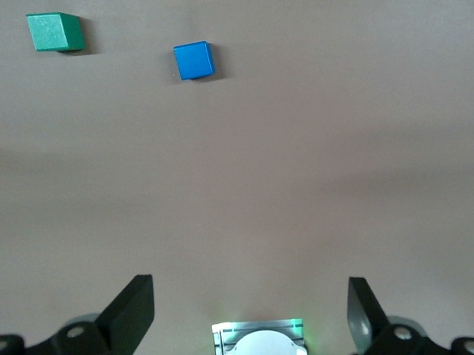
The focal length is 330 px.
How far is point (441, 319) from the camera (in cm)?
74.3
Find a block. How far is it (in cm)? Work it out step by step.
Position in the image: (56, 32)
Endpoints: (54, 12), (56, 50)
Apparent size = sqrt((56 - 54)^2 + (50 - 12)^2) = 38 px
True size: about 5.2 cm
Distance from the camera = focal length * true size / apparent size = 330 * 5.2 / 38 = 45.2 cm
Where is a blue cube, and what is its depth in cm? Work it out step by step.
Position in the image: (195, 59)
Endpoints: (177, 64), (212, 56)
Apparent size = sqrt((212 - 177)^2 + (64 - 56)^2) = 36 px
True size: about 5.3 cm
Distance from the camera = focal length * true size / apparent size = 330 * 5.3 / 36 = 48.6 cm
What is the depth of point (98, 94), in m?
0.552
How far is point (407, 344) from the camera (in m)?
0.099
